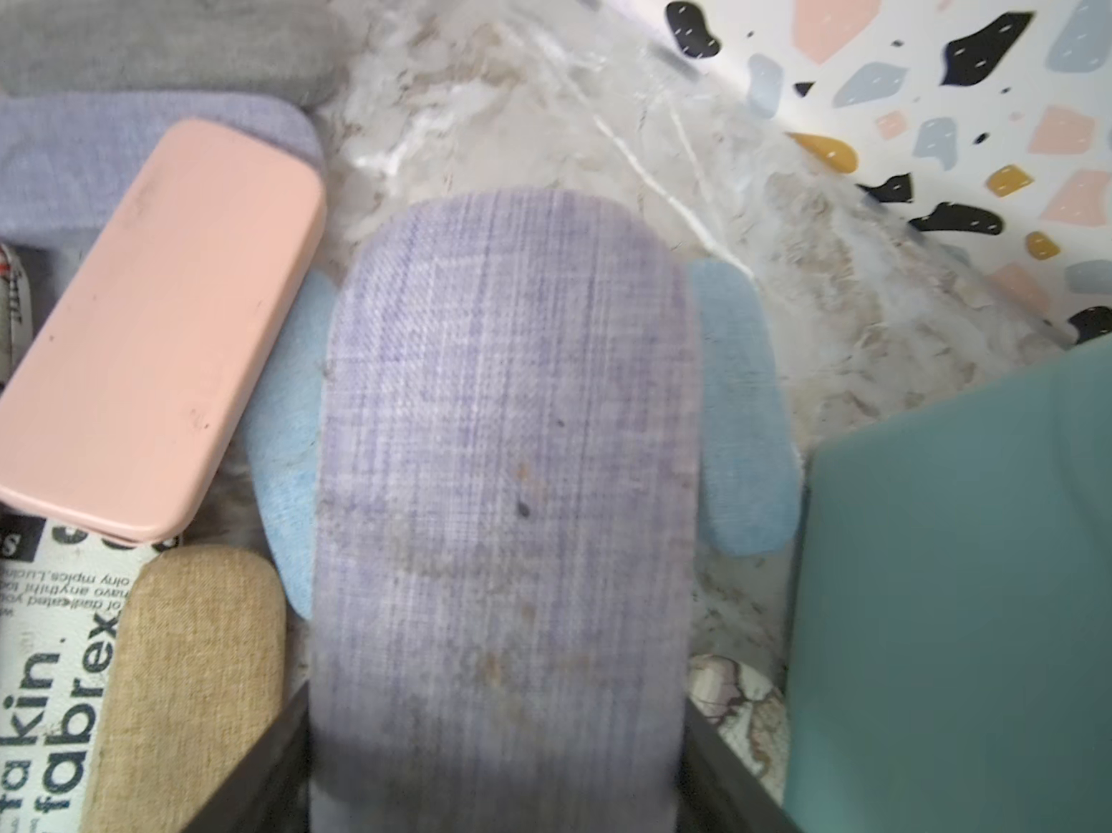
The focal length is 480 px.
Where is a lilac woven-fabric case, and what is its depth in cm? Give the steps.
Position in the image: (509, 445)
Edges: (318, 518), (694, 537)
Span in the image = √((694 - 318)² + (537 - 518)²) = 376 px
Real span ≈ 5.6 cm
Depth = focal length × real span / span in the image = 480 × 5.6 / 376 = 7.1 cm
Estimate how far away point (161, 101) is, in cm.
23.0
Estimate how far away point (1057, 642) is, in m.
0.134
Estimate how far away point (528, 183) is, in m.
0.302
